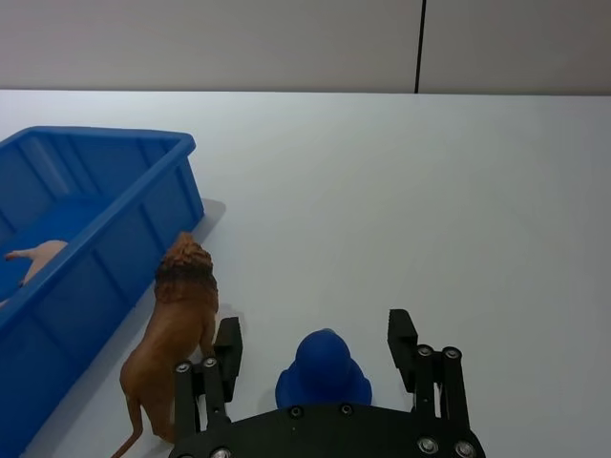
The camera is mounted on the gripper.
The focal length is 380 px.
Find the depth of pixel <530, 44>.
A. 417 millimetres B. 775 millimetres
A
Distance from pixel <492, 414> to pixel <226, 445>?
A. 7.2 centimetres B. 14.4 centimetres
B
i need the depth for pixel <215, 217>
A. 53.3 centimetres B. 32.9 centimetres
B
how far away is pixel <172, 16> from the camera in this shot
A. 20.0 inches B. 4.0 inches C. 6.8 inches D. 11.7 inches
A
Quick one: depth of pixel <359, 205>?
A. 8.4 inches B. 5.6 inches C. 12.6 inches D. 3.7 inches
C
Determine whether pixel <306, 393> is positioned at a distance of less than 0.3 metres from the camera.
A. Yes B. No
A
